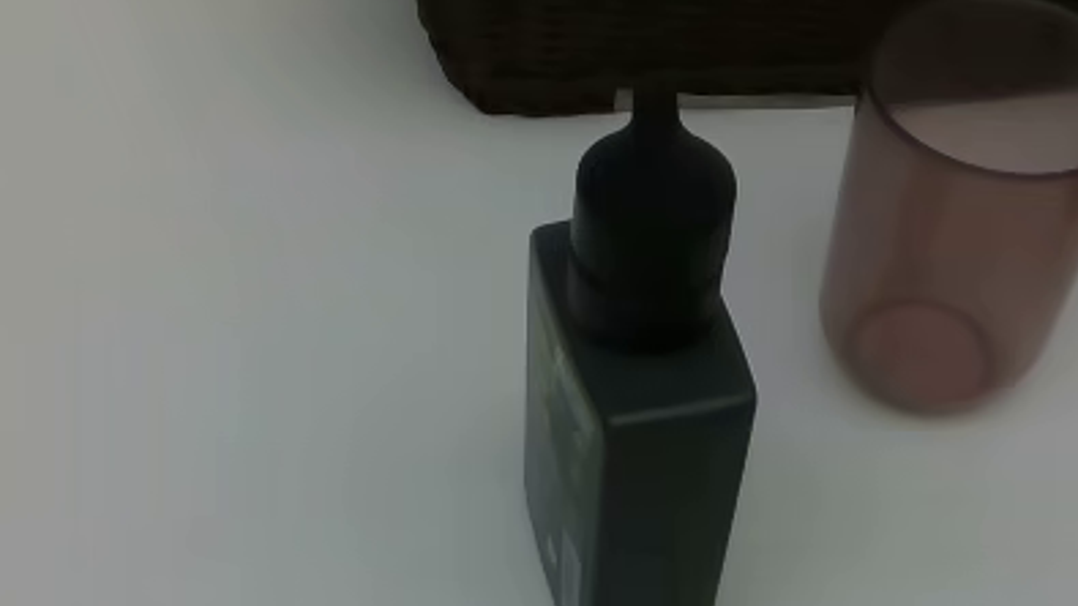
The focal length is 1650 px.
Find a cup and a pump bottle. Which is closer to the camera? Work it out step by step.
Cup: pixel (981, 200), depth ≈ 38.9 cm
Pump bottle: pixel (639, 462), depth ≈ 34.2 cm
Comparison: 34.2 < 38.9
Closer: pump bottle
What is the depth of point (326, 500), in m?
0.440
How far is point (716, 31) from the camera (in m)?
0.500
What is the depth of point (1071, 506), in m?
0.451
